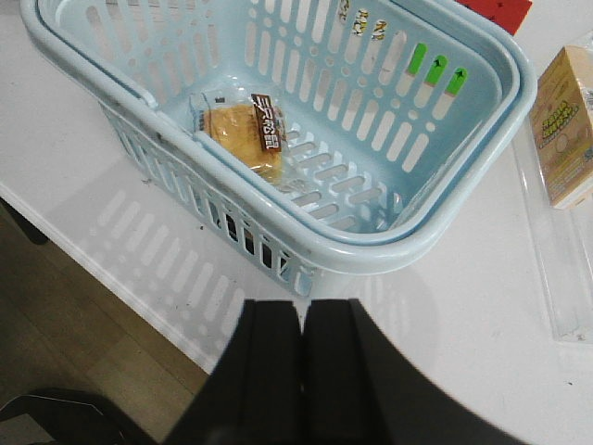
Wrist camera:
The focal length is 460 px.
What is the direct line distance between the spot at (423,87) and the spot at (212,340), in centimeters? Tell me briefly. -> approx 27.8 cm
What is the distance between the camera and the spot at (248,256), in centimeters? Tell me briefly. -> Its depth is about 40.9 cm.
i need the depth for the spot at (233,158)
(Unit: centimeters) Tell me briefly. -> Around 25.6 cm.
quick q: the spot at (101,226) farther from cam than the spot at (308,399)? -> yes
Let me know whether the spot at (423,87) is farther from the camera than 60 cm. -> no
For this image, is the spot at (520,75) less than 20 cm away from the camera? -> no
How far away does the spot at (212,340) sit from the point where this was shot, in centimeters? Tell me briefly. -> The spot at (212,340) sits about 38.8 cm away.
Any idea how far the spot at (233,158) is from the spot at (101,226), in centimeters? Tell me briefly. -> Straight line: 22.8 cm.
